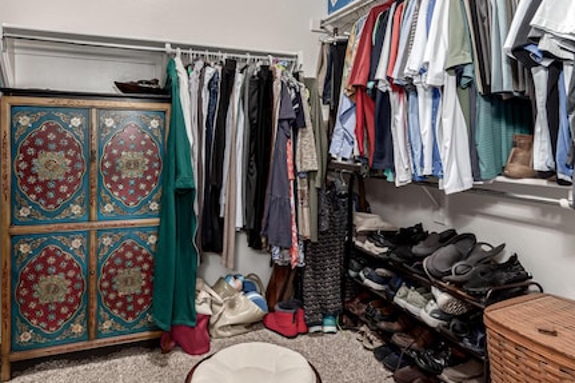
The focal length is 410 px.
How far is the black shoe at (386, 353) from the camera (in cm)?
218.8
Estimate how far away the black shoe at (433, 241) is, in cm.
201.6
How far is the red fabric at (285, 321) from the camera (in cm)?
247.3
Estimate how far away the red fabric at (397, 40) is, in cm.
187.7
